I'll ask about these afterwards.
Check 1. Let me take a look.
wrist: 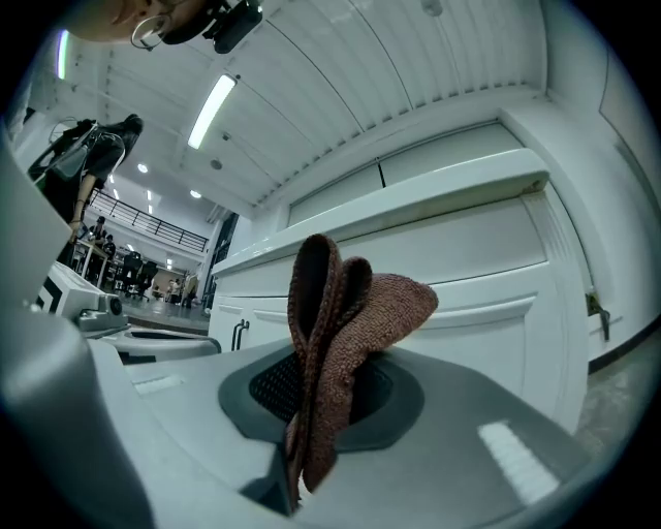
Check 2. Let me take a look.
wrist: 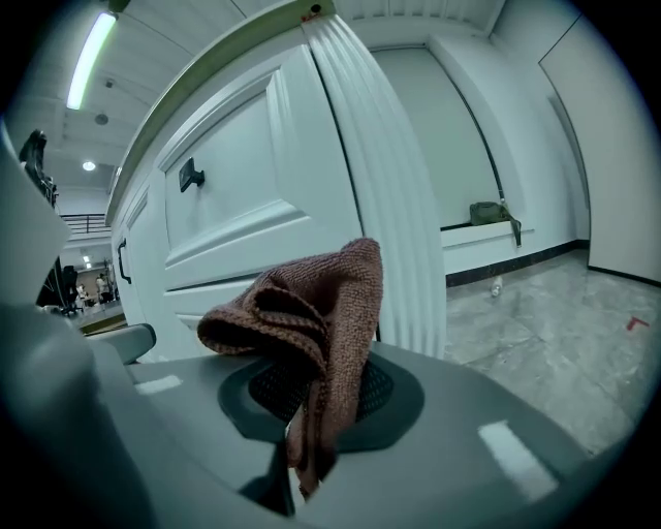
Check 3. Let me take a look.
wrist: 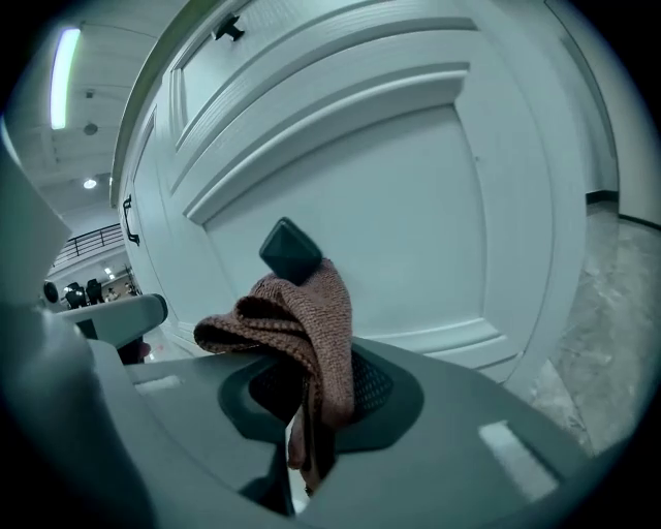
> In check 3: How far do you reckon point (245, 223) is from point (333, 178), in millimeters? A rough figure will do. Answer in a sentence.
Point (245, 223) and point (333, 178) are 68mm apart.
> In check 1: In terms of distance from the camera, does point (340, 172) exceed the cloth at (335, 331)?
Yes
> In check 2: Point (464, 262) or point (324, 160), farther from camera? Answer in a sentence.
Of the pair point (464, 262) and point (324, 160), the one farther out is point (464, 262).
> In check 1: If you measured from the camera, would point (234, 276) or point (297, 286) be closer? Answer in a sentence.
In the comparison between point (234, 276) and point (297, 286), the closer to the camera is point (297, 286).
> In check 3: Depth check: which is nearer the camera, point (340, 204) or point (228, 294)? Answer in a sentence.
Of point (228, 294) and point (340, 204), the one nearer the lens is point (340, 204).
